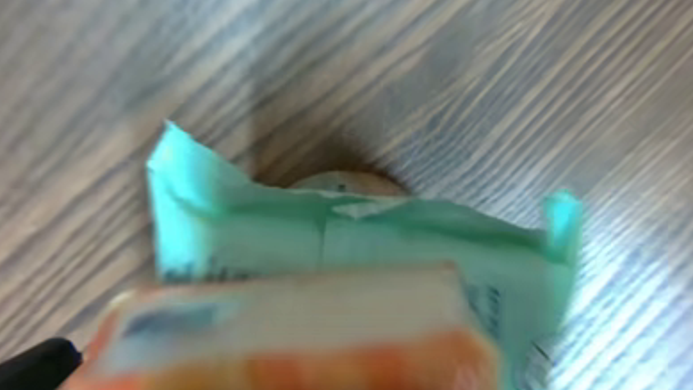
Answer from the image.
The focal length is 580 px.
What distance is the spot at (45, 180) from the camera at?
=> about 199 mm
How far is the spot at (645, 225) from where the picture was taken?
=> about 210 mm
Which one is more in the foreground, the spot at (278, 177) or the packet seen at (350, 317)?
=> the packet seen at (350, 317)
